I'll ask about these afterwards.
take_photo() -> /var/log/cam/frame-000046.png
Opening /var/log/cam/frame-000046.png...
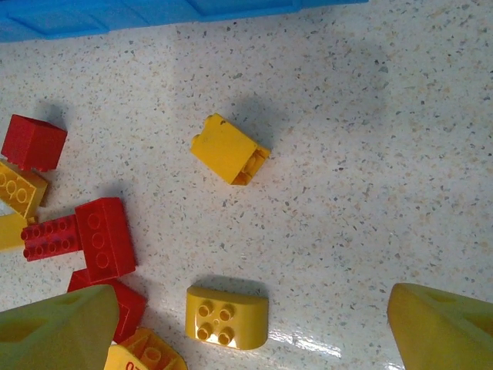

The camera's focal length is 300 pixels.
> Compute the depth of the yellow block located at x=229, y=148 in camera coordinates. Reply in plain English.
Close to 7.6 inches.
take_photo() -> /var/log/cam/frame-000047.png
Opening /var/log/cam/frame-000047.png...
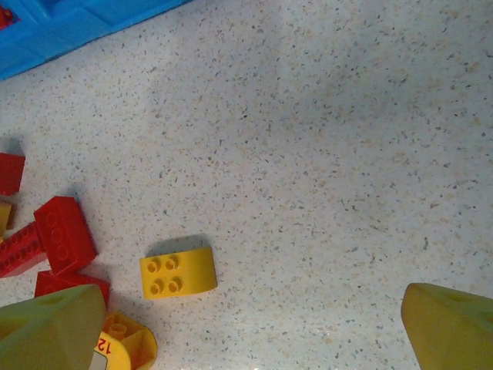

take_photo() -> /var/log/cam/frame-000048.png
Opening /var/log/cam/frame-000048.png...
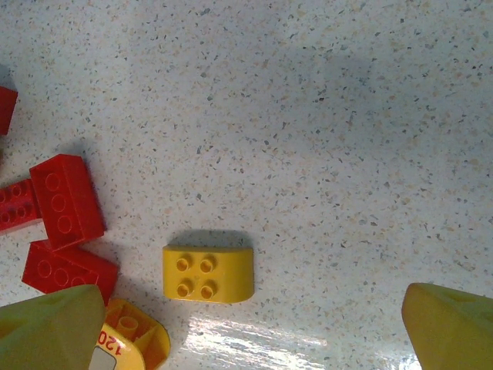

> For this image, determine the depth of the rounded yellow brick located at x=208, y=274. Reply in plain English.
The depth is 7.3 inches.
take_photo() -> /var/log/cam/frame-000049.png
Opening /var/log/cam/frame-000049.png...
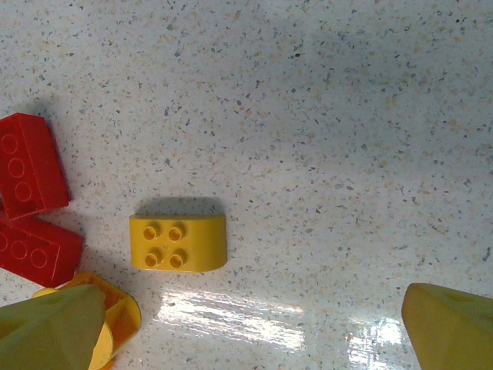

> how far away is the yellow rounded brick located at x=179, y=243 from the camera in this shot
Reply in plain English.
7.0 inches, roughly.
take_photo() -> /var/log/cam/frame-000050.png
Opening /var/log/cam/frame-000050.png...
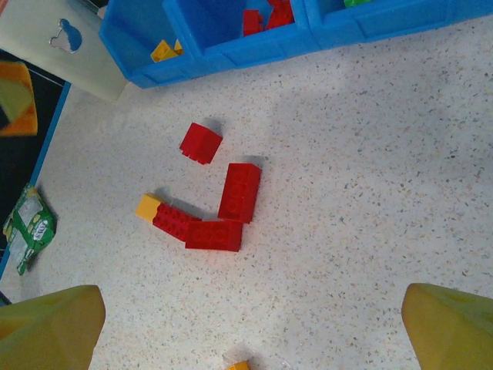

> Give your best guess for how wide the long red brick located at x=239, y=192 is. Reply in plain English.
Something like 1.5 inches.
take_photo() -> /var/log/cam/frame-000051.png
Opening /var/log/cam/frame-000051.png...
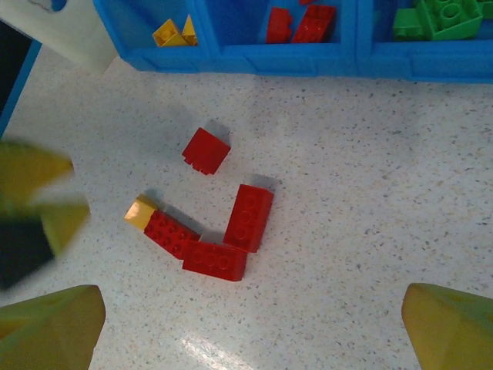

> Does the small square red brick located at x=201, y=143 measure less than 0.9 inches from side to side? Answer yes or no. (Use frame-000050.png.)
No.
